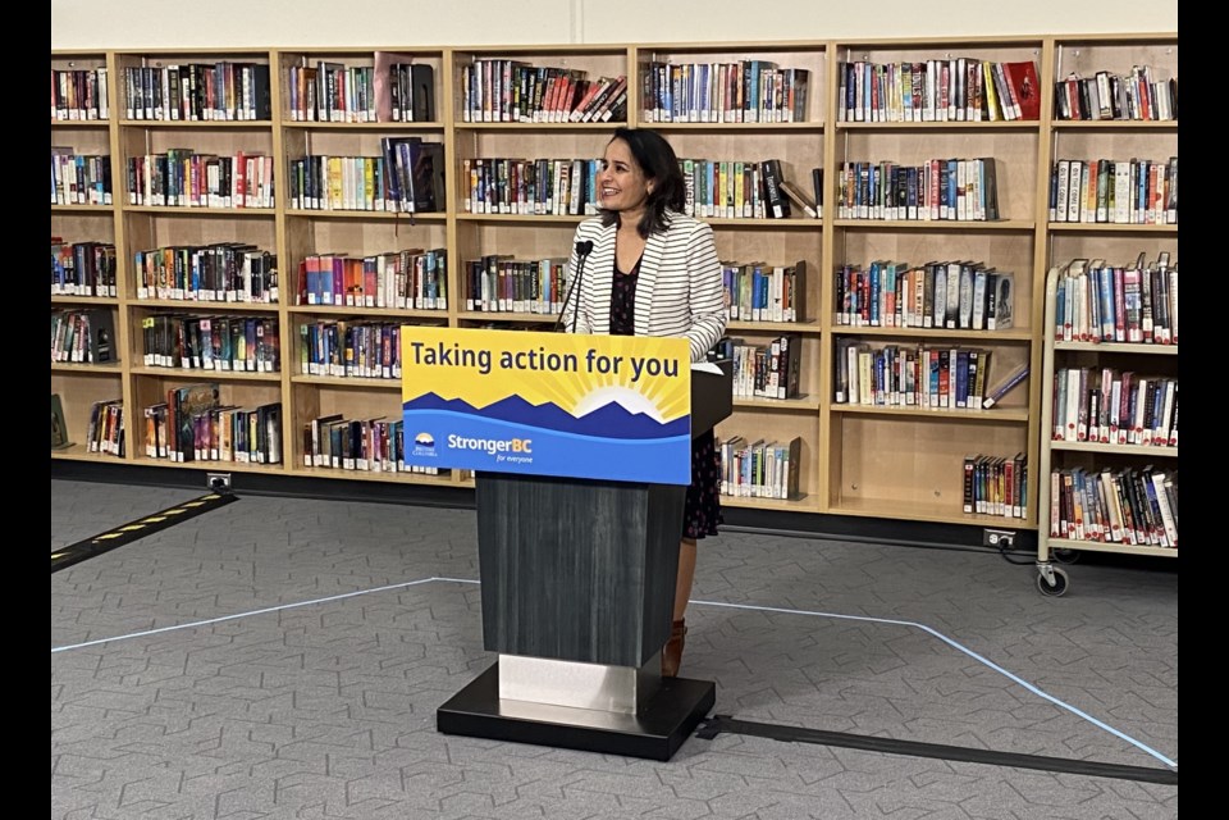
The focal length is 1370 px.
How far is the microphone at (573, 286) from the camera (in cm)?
398.8
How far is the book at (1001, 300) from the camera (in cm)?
597.3
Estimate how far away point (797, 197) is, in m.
6.191
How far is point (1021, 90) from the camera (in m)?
5.793
